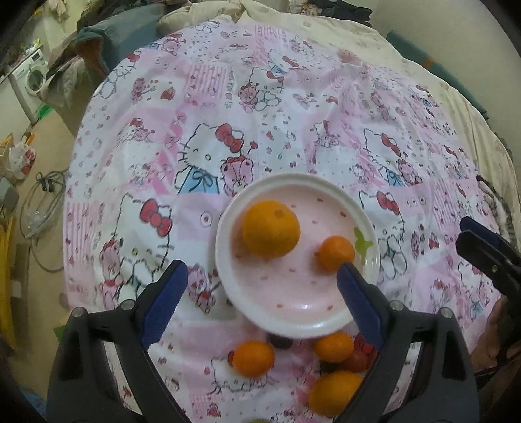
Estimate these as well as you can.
The pink plate at (286, 294) is at a depth of 21.0 centimeters.
To grasp the orange at (270, 226), the gripper must open about 5.8 centimeters.
